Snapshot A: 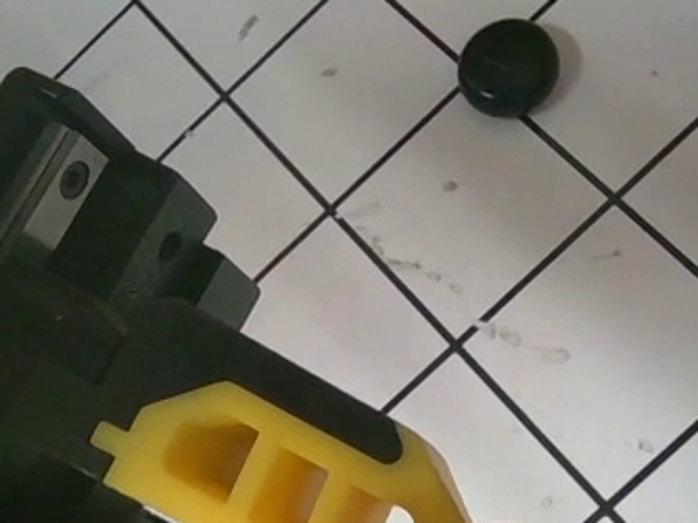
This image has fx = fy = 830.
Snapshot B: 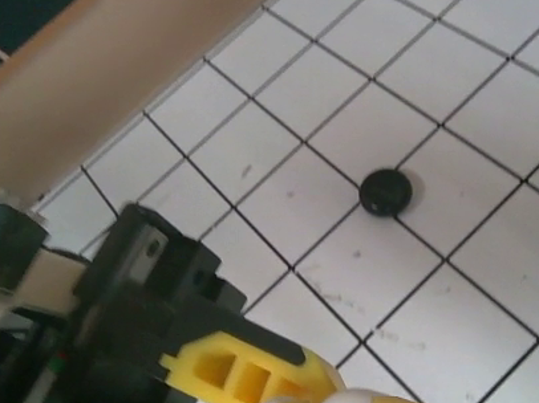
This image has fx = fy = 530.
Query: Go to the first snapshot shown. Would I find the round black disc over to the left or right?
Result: right
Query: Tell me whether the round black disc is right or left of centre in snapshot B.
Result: right
